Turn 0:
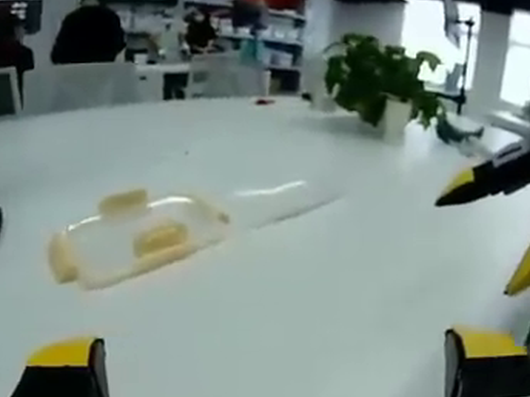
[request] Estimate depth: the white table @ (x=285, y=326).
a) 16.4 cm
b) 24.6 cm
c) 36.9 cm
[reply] b) 24.6 cm
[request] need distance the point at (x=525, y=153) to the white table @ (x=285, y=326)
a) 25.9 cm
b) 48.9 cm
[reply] a) 25.9 cm
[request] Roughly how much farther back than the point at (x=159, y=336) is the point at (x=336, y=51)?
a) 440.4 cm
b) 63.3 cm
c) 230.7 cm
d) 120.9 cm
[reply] b) 63.3 cm
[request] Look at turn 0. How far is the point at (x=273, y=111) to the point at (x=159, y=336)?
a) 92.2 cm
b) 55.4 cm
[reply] a) 92.2 cm
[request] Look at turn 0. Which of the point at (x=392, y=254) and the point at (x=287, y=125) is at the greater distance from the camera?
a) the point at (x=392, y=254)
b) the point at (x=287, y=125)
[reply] b) the point at (x=287, y=125)
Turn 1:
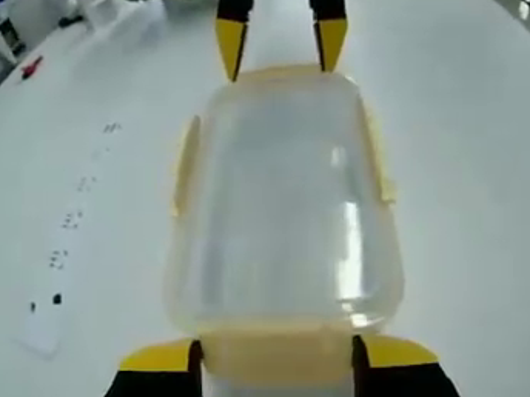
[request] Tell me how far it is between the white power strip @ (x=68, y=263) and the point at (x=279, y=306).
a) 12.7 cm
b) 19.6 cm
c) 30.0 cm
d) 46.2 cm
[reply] b) 19.6 cm
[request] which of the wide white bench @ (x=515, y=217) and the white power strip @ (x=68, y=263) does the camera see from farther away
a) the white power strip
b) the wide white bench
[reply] a) the white power strip
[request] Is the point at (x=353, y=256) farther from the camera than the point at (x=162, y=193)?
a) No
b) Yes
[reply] a) No
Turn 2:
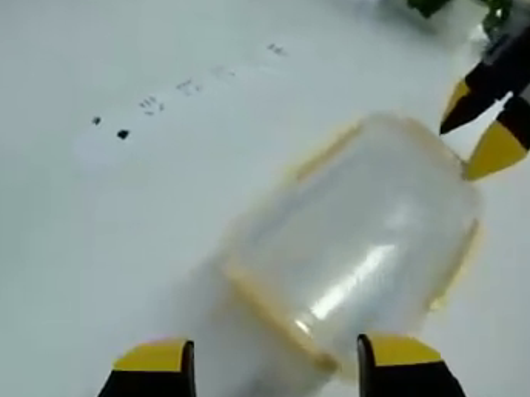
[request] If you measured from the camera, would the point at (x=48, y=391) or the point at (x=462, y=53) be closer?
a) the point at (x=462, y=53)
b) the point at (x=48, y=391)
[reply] b) the point at (x=48, y=391)
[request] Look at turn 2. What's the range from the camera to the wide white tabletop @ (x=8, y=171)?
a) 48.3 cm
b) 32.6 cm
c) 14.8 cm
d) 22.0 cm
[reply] d) 22.0 cm
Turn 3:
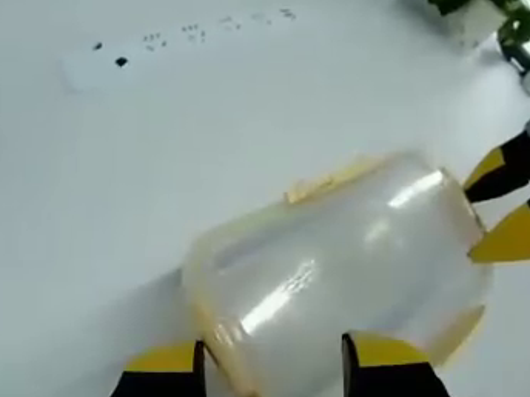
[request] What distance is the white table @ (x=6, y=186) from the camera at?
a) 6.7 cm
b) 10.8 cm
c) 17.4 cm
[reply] c) 17.4 cm
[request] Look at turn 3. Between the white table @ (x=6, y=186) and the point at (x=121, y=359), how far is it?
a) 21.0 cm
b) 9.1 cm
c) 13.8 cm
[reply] c) 13.8 cm
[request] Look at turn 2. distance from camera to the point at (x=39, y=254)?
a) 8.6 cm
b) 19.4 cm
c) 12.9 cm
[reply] b) 19.4 cm
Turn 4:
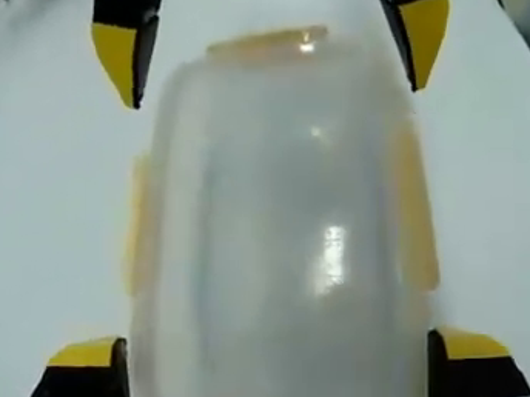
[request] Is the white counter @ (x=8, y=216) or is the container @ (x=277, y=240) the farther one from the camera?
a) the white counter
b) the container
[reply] a) the white counter
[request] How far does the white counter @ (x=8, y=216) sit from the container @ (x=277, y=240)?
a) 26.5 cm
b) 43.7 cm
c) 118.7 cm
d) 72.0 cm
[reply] a) 26.5 cm
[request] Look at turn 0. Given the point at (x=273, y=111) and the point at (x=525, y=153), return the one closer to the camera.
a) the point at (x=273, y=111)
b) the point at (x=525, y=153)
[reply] b) the point at (x=525, y=153)
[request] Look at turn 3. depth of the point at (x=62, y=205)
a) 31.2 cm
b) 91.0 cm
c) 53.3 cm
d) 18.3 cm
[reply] d) 18.3 cm
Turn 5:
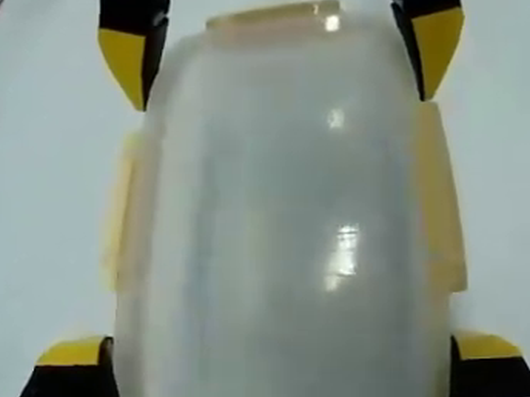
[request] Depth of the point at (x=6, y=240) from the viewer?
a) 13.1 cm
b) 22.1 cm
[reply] b) 22.1 cm
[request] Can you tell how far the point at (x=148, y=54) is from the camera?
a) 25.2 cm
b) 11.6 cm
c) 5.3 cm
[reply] b) 11.6 cm
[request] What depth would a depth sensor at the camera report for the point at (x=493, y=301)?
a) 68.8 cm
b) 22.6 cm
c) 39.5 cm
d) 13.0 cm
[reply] d) 13.0 cm
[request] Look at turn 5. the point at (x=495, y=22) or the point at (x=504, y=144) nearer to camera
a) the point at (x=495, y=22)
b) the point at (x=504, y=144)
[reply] b) the point at (x=504, y=144)
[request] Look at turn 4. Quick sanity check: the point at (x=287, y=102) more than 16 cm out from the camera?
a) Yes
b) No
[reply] a) Yes
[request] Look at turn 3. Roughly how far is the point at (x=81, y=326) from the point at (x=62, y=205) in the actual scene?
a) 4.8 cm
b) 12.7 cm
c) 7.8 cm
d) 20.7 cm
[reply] c) 7.8 cm
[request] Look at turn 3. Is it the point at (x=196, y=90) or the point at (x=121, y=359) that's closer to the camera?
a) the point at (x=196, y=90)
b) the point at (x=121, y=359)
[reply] b) the point at (x=121, y=359)
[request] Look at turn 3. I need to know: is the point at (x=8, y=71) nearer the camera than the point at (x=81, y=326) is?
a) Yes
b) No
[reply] b) No
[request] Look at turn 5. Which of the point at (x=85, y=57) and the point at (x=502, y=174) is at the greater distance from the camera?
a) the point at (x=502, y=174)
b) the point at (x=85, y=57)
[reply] b) the point at (x=85, y=57)
